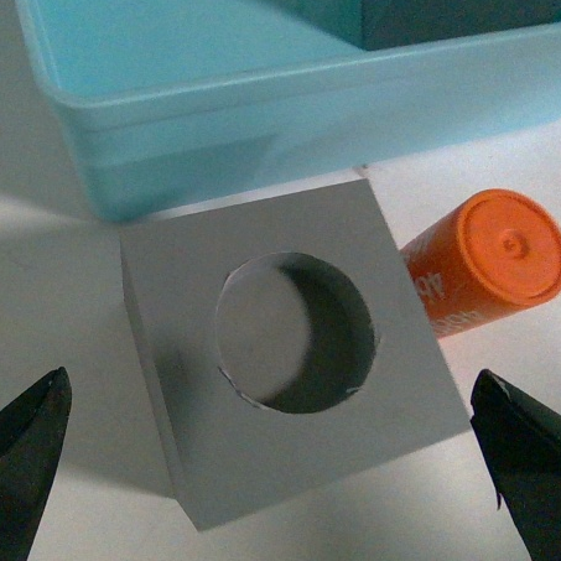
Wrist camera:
Question: With respect to the gripper's fingertips, which is farther: the square-recessed gray cube at column 369, row 396 or the small orange cylinder?
Answer: small orange cylinder

Question: Based on the image, should the gripper go left or right to approach the box at column 190, row 89?
Answer: left

Question: In the image, to move the square-recessed gray cube at column 369, row 396 to the box at column 190, row 89, is the direction down or up?
Answer: up

